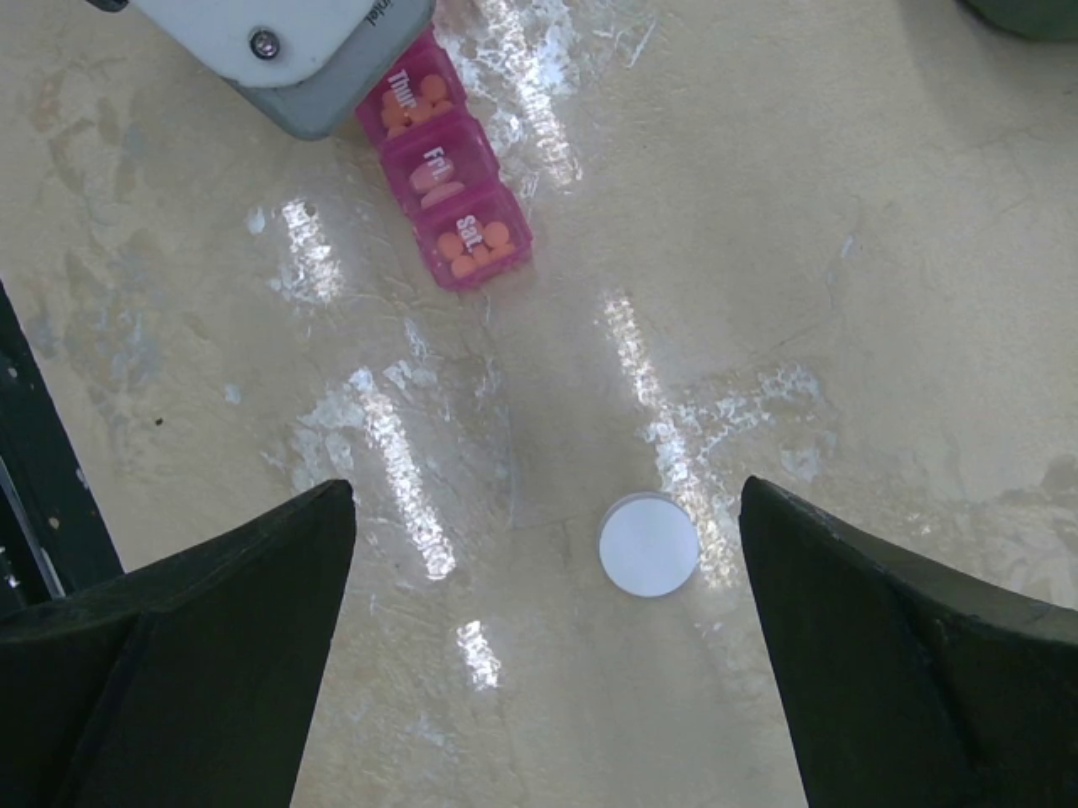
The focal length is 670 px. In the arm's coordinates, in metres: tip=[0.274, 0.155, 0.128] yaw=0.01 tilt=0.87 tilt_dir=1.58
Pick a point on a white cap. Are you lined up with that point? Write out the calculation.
White cap: pixel (649, 542)
Going straight down, the gripper lands at: (549, 458)
Offset right in the picture ≈ 0.039 m
Offset up in the picture ≈ -0.032 m
Picture right, in the arm's axes = (cos(yaw), sin(yaw)) = (cos(0.01), sin(0.01)) = (1.000, 0.010)
Picture up, in the arm's axes = (-sin(yaw), cos(yaw)) = (-0.010, 1.000)
Move = offset right × picture right + offset up × picture up = 0.039 × (1.000, 0.010) + (-0.032) × (-0.010, 1.000) = (0.039, -0.032) m
Goal = tip + move = (0.274, 0.155) + (0.039, -0.032) = (0.313, 0.123) m
Length of the move = √(0.039² + (-0.032)²) = 0.050 m
Lined up (within 0.02 m)? 0.050 ≥ 0.02, so no
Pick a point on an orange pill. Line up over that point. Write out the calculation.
Orange pill: pixel (450, 244)
Going straight down, the gripper lands at: (549, 458)
Offset right in the picture ≈ -0.036 m
Offset up in the picture ≈ 0.081 m
Picture right, in the arm's axes = (cos(yaw), sin(yaw)) = (cos(0.01), sin(0.01)) = (1.000, 0.010)
Picture up, in the arm's axes = (-sin(yaw), cos(yaw)) = (-0.010, 1.000)
Move = offset right × picture right + offset up × picture up = -0.036 × (1.000, 0.010) + 0.081 × (-0.010, 1.000) = (-0.037, 0.081) m
Goal = tip + move = (0.274, 0.155) + (-0.037, 0.081) = (0.237, 0.236) m
Length of the move = √((-0.037)² + 0.081²) = 0.089 m
Lined up before moving (within 0.02 m)? 0.089 ≥ 0.02, so no
